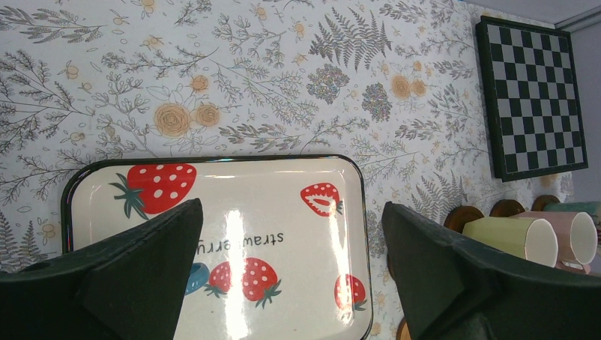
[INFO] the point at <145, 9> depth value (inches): 14.3
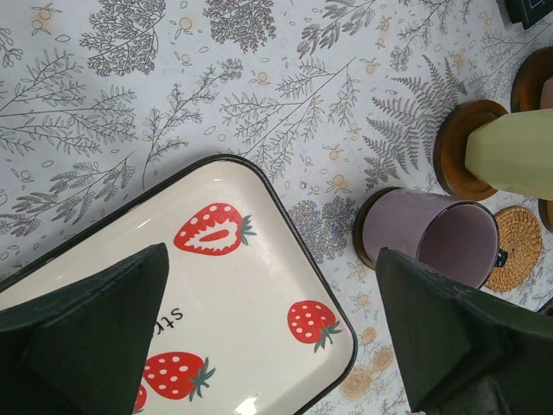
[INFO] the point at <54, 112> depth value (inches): 10.6
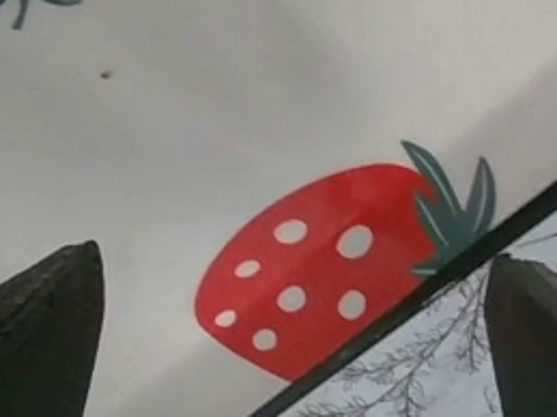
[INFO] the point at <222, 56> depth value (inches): 7.7
